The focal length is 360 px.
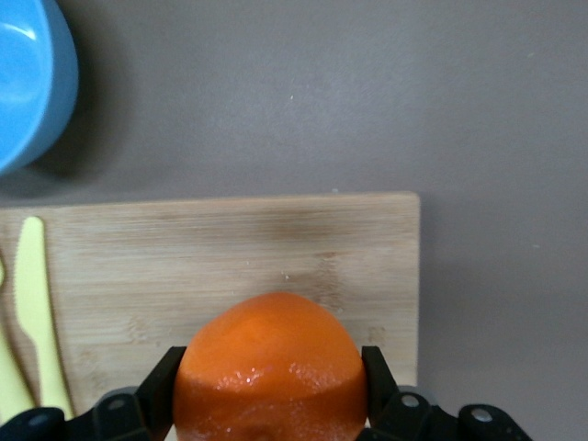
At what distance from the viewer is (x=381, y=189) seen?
0.742ft

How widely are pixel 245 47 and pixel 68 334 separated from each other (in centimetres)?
21.3

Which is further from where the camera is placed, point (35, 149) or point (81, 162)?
point (81, 162)

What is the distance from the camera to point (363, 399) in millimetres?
130

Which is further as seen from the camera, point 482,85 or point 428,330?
point 428,330

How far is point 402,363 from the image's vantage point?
232mm

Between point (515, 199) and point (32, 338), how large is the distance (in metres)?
0.32

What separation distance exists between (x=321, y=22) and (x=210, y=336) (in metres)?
0.18

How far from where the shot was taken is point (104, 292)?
0.22 meters

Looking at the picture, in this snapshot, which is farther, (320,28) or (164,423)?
(320,28)

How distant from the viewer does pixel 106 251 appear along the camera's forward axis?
0.22 metres

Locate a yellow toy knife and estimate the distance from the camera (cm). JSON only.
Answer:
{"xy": [32, 303], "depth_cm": 22.1}

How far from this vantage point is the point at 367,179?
0.23m

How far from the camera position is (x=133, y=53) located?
212 millimetres

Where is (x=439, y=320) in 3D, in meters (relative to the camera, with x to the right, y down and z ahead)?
(0.097, 0.065, 0.241)

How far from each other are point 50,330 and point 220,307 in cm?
11.0

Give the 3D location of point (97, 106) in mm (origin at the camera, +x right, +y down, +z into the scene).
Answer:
(-122, -73, 217)

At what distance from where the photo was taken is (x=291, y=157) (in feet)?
0.73
